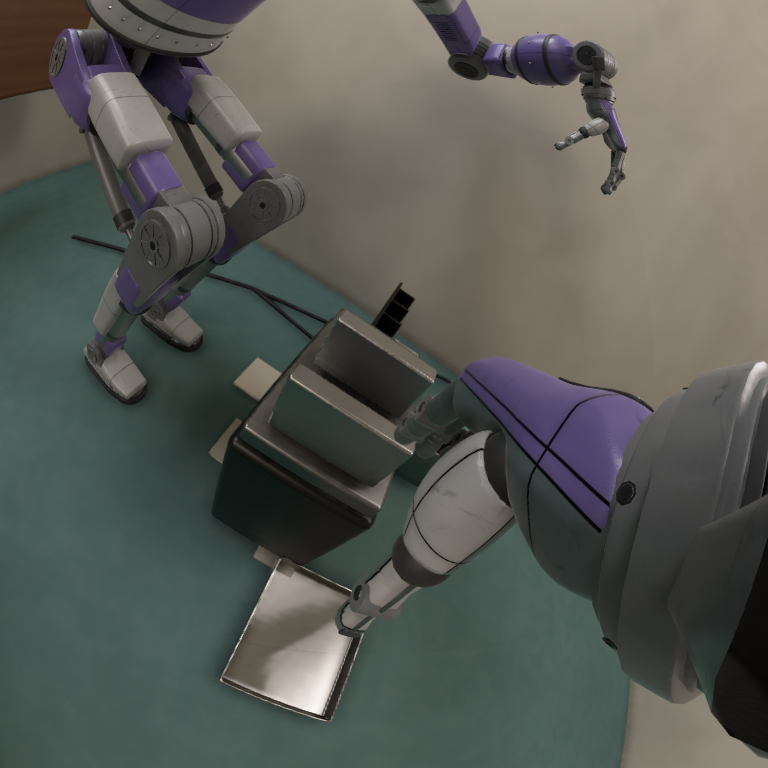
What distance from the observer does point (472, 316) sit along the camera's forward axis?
109.4 cm

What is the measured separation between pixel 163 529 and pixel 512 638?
0.831 m

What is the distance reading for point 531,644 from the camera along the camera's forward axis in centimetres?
67.0

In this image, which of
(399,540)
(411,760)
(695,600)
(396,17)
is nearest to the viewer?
(695,600)

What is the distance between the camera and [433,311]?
1125 millimetres

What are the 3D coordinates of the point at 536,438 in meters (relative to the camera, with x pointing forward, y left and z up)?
(0.070, -0.034, -0.012)

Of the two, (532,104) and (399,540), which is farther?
(532,104)

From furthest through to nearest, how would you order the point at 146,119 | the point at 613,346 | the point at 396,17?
1. the point at 613,346
2. the point at 396,17
3. the point at 146,119

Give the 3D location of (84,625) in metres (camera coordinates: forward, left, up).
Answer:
(0.297, 0.474, -0.382)

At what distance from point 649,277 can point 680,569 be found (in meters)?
1.169

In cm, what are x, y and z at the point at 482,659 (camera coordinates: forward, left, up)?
(59.5, -22.8, -63.7)

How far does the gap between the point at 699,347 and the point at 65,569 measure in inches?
70.31

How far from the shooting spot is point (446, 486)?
0.089 m

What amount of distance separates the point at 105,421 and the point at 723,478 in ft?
2.549

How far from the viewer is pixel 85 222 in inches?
29.68

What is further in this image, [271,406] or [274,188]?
[274,188]

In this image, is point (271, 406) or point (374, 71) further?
point (374, 71)

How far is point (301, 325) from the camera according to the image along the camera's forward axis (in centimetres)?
98.7

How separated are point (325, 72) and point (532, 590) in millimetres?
1624

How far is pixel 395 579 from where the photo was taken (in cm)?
10.6

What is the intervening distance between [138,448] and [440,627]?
2.378 feet

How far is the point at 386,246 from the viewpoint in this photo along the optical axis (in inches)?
40.63

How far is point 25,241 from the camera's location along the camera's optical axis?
0.578 metres
